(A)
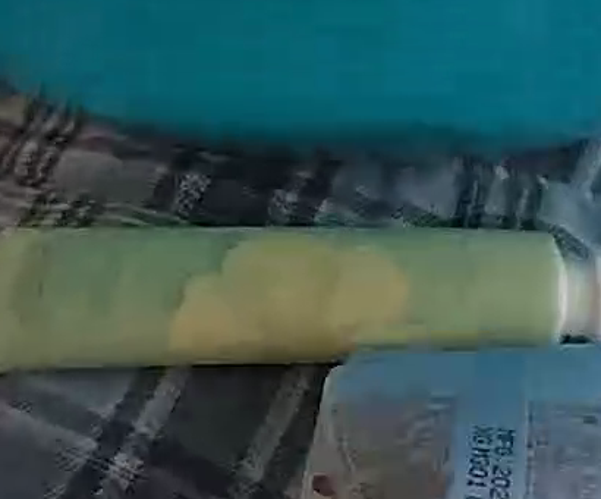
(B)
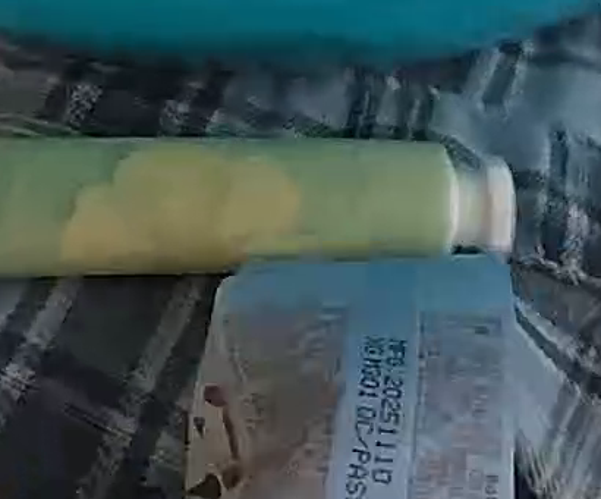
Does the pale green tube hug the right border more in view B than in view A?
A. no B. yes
A

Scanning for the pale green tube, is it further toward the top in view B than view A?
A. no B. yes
B

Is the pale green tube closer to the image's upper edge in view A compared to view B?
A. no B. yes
A

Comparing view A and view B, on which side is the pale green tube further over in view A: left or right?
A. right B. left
A

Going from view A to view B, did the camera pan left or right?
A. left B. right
B

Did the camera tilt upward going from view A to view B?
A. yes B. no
B

